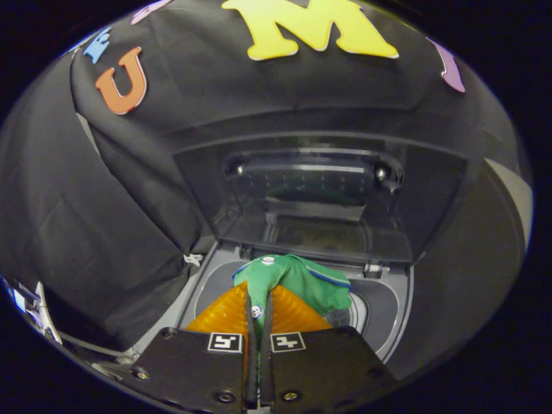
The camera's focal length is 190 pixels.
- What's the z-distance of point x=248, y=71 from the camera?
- 33.4 cm.
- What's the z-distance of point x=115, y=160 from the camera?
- 56.3 cm.
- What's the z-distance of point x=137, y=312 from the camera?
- 69.3 cm.
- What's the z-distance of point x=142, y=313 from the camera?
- 71.2 cm.
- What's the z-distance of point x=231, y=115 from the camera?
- 45.3 cm.
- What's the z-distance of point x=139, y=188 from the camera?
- 70.0 cm.
